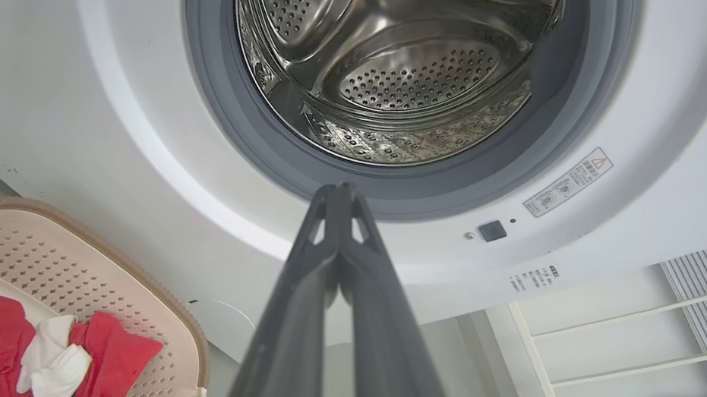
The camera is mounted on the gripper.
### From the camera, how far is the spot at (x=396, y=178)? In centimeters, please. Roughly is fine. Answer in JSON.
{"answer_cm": 42}

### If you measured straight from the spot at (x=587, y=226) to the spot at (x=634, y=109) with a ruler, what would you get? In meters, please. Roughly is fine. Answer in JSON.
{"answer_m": 0.12}

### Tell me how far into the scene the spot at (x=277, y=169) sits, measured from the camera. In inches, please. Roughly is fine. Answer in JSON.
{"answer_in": 15}

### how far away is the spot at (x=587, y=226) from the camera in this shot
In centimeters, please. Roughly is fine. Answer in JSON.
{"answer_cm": 36}

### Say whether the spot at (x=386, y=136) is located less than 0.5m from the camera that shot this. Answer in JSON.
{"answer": false}

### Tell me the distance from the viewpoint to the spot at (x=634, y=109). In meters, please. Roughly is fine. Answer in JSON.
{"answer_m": 0.30}

